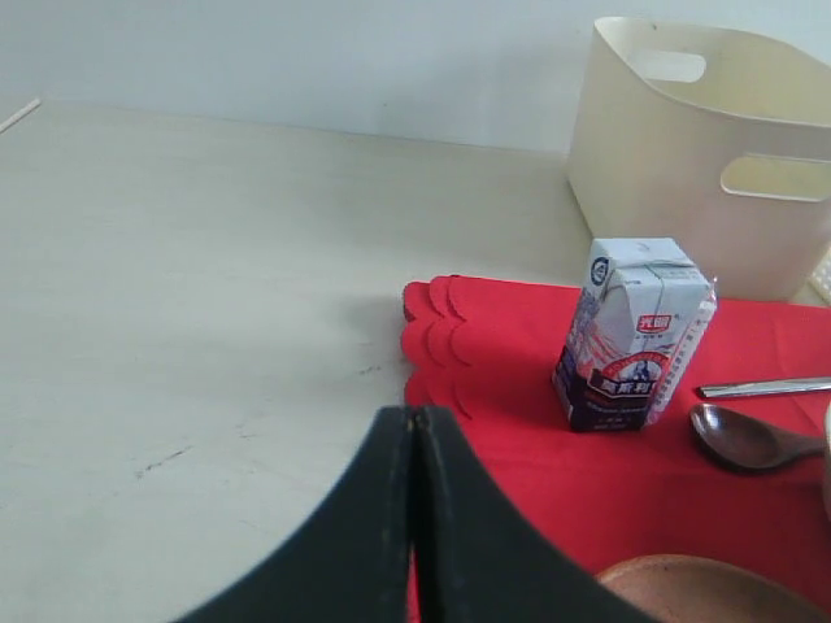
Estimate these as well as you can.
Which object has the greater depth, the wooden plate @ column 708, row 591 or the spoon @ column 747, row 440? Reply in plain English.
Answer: Comparing how far the wooden plate @ column 708, row 591 and the spoon @ column 747, row 440 are from the camera, the farther is the spoon.
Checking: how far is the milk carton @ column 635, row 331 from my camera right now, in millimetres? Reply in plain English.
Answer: From the viewpoint of this photo, the milk carton @ column 635, row 331 is 303 millimetres away.
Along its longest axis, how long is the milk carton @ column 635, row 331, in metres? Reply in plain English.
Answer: At its longest, the milk carton @ column 635, row 331 measures roughly 0.107 metres.
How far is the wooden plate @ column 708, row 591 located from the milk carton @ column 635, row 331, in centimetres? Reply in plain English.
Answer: The milk carton @ column 635, row 331 lies at a distance from the wooden plate @ column 708, row 591 of about 11.4 centimetres.
